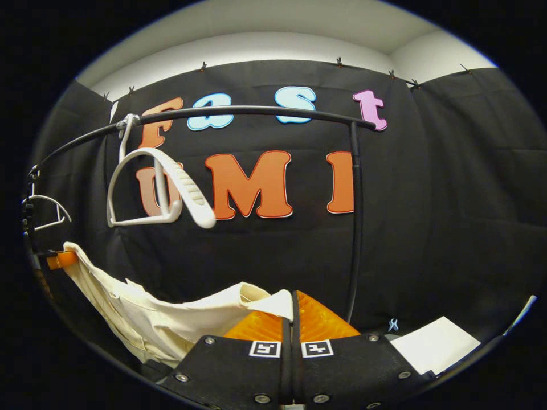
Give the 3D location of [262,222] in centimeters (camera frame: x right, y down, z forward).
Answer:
(-5.0, 8.7, 79.7)

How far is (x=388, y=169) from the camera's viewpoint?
2.496 feet

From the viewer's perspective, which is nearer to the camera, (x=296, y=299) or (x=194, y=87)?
(x=296, y=299)

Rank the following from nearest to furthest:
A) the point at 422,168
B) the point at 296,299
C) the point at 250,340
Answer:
the point at 250,340, the point at 296,299, the point at 422,168

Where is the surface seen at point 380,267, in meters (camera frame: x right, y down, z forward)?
(0.570, 0.384, 0.796)

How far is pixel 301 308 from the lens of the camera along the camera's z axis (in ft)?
0.341

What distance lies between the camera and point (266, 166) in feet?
2.564

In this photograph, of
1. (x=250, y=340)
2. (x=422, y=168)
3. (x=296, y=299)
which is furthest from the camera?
(x=422, y=168)

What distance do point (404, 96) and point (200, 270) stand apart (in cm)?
168.0

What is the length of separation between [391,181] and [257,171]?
0.655 meters

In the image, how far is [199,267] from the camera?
834 mm

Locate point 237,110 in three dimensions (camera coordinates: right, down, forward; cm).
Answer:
(-6.0, -17.0, 25.0)

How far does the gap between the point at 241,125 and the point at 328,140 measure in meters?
0.415

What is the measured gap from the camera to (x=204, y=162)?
79.0 centimetres

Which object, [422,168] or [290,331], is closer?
[290,331]

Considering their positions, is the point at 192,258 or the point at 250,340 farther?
the point at 192,258

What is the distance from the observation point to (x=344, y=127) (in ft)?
2.488

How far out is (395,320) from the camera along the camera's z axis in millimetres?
814

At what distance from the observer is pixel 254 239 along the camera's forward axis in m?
0.804

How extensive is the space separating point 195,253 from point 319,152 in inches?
31.99

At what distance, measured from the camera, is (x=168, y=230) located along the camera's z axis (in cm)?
82.4

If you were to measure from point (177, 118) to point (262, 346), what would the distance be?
0.329 metres

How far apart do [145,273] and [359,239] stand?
119.4 cm
